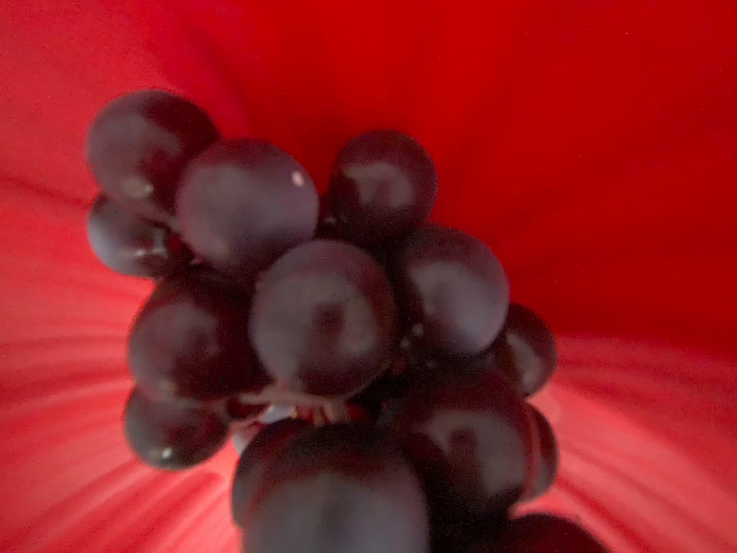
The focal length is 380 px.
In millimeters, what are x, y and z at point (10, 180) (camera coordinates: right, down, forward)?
(-74, -19, 83)

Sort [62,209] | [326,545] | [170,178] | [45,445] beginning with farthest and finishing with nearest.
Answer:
[45,445] → [62,209] → [170,178] → [326,545]

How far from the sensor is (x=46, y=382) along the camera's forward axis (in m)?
0.127

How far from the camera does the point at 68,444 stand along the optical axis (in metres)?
0.140

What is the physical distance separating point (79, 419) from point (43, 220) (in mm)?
76

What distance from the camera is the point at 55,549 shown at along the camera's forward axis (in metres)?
0.145

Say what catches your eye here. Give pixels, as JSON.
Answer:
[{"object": "red dish", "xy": [686, 110]}, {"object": "purple toy grapes", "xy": [324, 315]}]

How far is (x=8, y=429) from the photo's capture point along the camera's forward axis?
0.418 ft

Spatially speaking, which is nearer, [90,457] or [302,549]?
[302,549]

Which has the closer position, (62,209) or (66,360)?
(62,209)

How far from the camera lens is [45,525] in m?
0.143

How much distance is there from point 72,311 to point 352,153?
102mm

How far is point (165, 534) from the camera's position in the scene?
0.158 metres

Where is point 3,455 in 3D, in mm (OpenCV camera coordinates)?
(-114, 52, 130)

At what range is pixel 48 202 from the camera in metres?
0.090

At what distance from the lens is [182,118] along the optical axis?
6.6 cm

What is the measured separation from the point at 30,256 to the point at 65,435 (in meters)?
0.069

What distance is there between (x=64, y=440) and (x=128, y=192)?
0.116 metres
